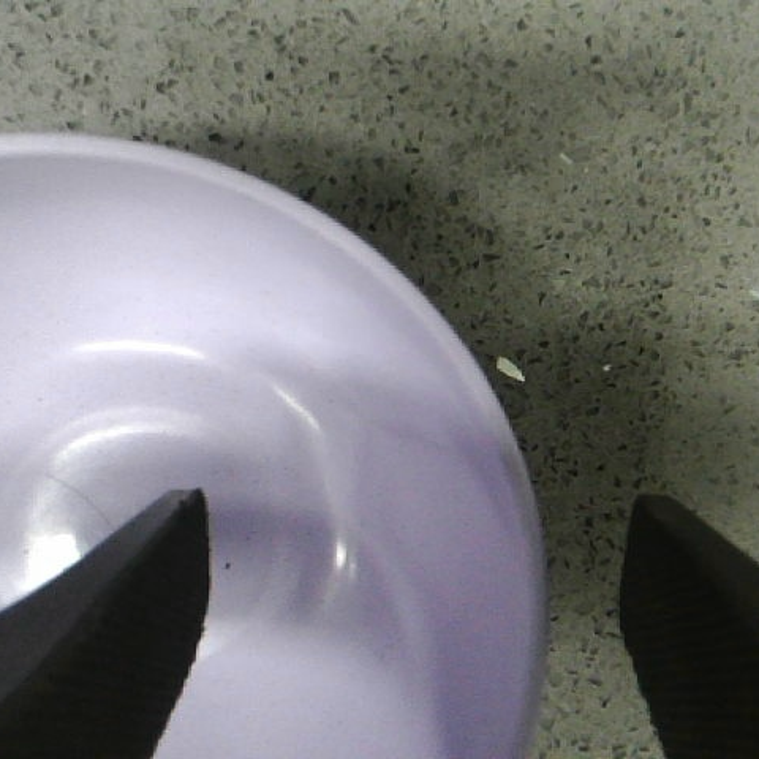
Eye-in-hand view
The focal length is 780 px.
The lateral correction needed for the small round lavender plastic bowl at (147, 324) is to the left.
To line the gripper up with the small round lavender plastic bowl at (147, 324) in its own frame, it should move 5.1 cm left and 2.4 cm up.
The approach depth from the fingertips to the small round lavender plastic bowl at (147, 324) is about 3.7 cm.
